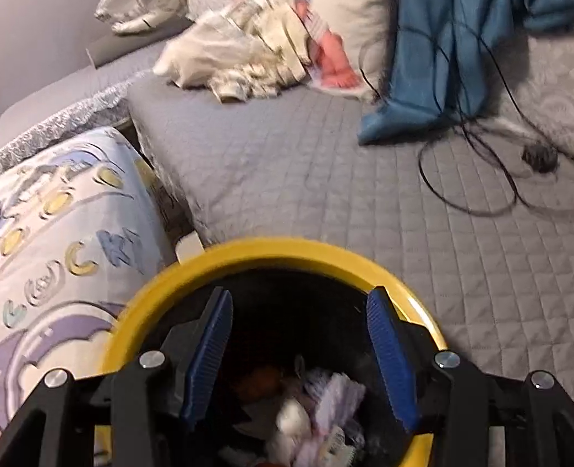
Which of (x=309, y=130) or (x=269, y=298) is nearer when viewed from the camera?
(x=269, y=298)

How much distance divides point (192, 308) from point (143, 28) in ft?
6.52

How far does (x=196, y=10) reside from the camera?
1678 mm

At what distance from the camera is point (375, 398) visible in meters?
0.33

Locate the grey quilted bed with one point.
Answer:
(411, 246)

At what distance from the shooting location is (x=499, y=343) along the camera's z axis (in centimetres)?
30.4

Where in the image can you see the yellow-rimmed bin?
[147, 307]

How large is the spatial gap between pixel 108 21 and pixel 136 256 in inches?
75.86

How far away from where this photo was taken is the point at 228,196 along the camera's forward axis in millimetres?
570

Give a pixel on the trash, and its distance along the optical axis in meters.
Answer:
(318,423), 0.340 meters

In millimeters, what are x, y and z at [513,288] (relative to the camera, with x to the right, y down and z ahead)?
(279, 74, 348)

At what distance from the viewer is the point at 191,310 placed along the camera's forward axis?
0.30 m

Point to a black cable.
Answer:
(494,158)

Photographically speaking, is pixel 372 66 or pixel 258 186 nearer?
pixel 258 186

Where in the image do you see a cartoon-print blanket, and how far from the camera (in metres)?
(26, 291), 0.287 metres

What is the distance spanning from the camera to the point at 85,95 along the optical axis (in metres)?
1.23

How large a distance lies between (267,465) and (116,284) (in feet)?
0.88

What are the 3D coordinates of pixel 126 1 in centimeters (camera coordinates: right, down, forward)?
(-99.1, -136.1, 150.4)

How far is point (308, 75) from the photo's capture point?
815mm

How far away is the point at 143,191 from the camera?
583 mm

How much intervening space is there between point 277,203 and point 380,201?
0.15 m

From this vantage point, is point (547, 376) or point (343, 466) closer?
point (547, 376)
